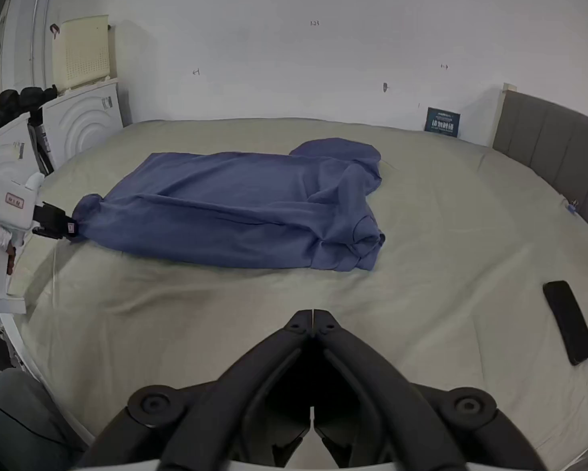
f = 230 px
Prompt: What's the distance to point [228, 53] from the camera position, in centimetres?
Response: 86 centimetres

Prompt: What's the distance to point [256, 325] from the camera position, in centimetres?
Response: 22 centimetres

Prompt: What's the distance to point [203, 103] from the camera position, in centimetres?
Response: 105 centimetres

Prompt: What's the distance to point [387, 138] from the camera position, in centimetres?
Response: 70 centimetres

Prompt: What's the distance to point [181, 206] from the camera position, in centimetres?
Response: 35 centimetres

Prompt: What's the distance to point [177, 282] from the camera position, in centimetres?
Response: 26 centimetres

